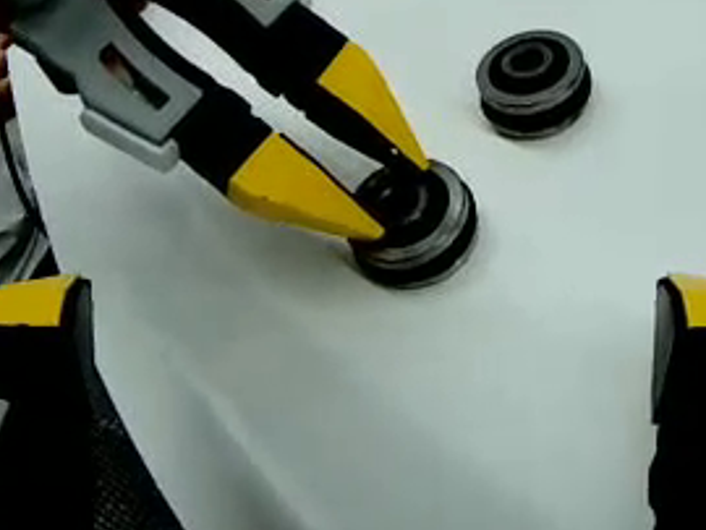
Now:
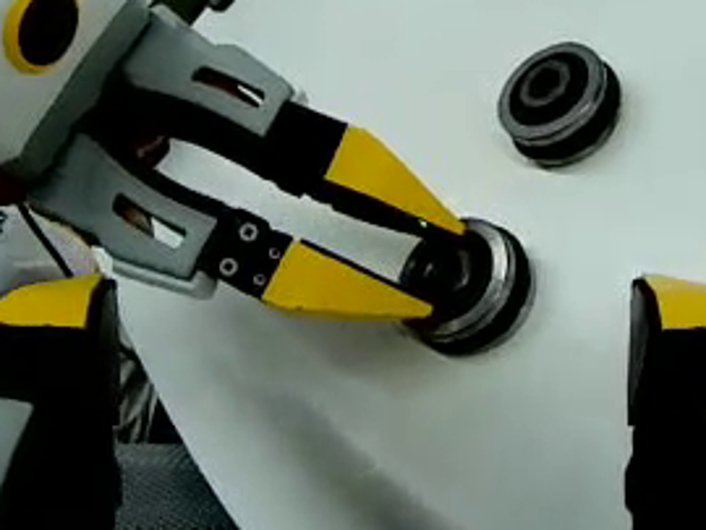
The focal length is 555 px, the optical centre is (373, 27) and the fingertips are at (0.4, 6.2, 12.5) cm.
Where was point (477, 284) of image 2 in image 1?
[427, 222]
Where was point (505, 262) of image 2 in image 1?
[459, 208]
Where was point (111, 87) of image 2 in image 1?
out of view
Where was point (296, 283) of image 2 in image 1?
[267, 173]
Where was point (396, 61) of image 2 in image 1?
[379, 4]
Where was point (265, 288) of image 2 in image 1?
[236, 170]
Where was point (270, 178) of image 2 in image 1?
[252, 73]
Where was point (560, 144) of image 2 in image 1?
[528, 118]
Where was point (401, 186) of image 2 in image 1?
[384, 110]
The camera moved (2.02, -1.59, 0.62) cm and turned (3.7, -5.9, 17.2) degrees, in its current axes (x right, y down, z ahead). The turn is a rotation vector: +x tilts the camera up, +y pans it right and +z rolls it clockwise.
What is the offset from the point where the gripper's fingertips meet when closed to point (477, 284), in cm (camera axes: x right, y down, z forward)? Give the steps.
Same point in image 1: (427, 222)
Lens distortion: large, but it has little effect on this depth
Corrected for the turn = (427, 222) rotated by (-3.7, 5.9, -17.2) degrees = (550, 233)
Parallax in x = 550 − 477 = 73 px
Pixels from centre = 550 − 373 = 177 px
Depth = (focal length × move right − pixels from centre × move ahead) ÷ parallax = (555 × 2.02 − 177 × 0.62) ÷ 73 = (1121.1 − 109.74) ÷ 73 = 1011.36 ÷ 73 = 13.9 cm
Right of the camera ≈ 2.8 cm
Down from the camera ≈ 7.1 cm
From the fingertips = (right, down, depth) − fingertips = (2.8, 7.1, 13.9) − (0.4, 6.2, 12.5) = (2.4, 0.9, 1.4) cm
Between the fingers? maybe
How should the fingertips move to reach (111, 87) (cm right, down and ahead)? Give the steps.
Same point in image 1: out of view, so can't triangulate
Depth by eye ≈ 17.1 cm
Right of the camera ≈ -8.8 cm
Down from the camera ≈ 2.0 cm
From the fingertips = (right, down, depth) − fingertips = (-8.8, 2.0, 17.1) − (0.4, 6.2, 12.5) = (-9.2, -4.2, 4.6) cm
Between the fingers? no
